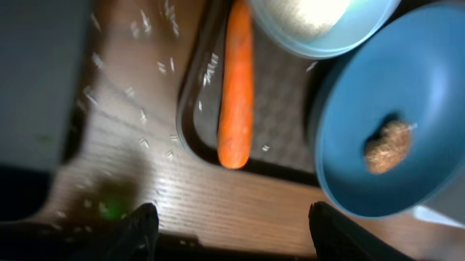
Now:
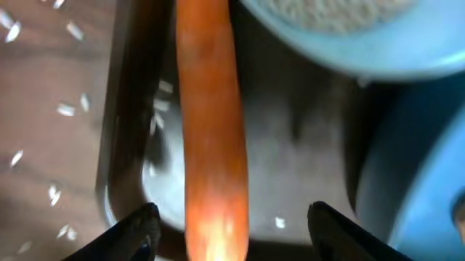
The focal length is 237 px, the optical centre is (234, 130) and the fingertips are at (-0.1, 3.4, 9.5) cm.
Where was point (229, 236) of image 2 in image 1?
[245, 133]
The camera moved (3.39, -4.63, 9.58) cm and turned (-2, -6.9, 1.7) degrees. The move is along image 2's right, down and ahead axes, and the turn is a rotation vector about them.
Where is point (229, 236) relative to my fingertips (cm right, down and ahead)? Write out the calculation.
In image 1: (245, 133)
Lens distortion: small
Corrected for the turn = (245, 133) rotated by (2, 6.9, -1.7) degrees = (274, 124)
Parallax in y = 124 - 236 = -112 px
Pixels from centre = 124 - 130 = -6 px
Depth = (focal length * move down - pixels from centre * move ahead) / parallax = (237 * (-4.63) - (-6) * 9.58) / (-112) = (-1097.31 - (-57.48)) / (-112) = -1039.83 / (-112) = 9.3 cm
Right of the camera = (x - centre x) * depth / focal length = (229 - 234) * 9.3 / 237 = -0.2 cm
Down from the camera = (y - centre y) * depth / focal length = (236 - 130) * 9.3 / 237 = 4.2 cm
Offset = (right, down, depth) - fingertips = (-0.2, 4.2, 9.3) - (-0.1, 3.4, 9.5) = (-0.1, 0.8, -0.2) cm
Between the fingers? yes
